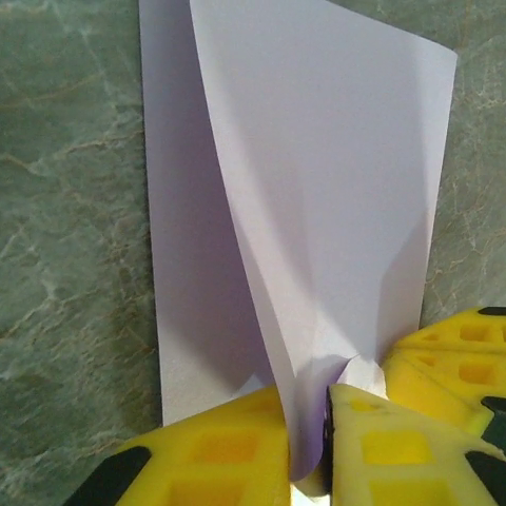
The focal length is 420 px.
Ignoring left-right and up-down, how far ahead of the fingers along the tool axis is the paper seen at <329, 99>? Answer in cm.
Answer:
4.0 cm forward.
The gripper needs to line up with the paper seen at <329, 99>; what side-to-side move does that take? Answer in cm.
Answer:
0.3 cm to the right to line up with the paper seen at <329, 99>.
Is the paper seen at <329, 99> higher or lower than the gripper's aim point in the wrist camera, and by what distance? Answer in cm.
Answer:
Nudge it 6.2 cm up.
